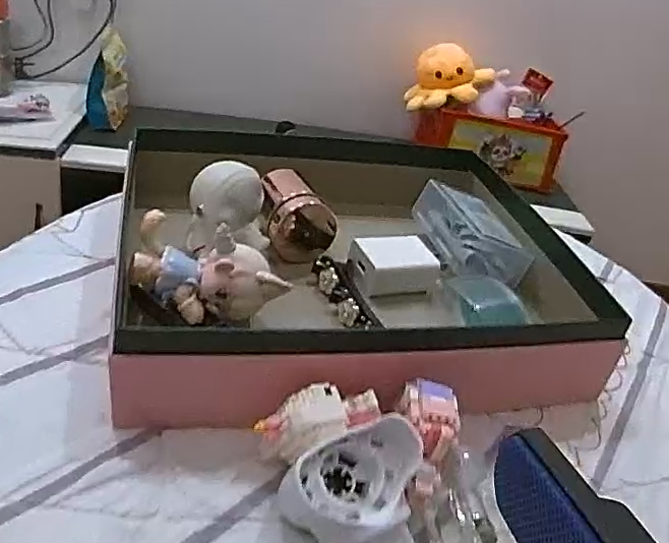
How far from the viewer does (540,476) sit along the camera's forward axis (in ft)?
0.319

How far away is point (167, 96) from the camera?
1491mm

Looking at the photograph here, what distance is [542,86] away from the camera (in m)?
1.501

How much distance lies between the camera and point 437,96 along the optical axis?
1.353 meters

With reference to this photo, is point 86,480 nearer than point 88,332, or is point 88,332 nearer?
point 86,480

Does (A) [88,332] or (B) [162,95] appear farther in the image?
(B) [162,95]

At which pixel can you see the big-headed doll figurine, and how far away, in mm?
(208, 280), 323 mm

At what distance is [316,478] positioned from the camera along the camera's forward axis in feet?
0.780

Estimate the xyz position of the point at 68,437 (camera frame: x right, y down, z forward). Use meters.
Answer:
(-0.119, 0.077, 0.261)

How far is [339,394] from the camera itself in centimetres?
29.6

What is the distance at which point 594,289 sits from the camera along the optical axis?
1.200 ft

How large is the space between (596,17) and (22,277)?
1.569m

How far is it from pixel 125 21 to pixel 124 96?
194 millimetres

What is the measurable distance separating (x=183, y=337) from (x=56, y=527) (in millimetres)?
98

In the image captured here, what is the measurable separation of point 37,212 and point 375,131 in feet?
2.805

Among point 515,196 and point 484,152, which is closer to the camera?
point 515,196

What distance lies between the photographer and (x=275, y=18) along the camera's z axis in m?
1.413

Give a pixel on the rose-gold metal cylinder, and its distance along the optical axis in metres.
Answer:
(301, 219), 0.405 metres

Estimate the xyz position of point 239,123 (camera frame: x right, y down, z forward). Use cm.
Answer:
(-22.6, -36.0, 148.3)
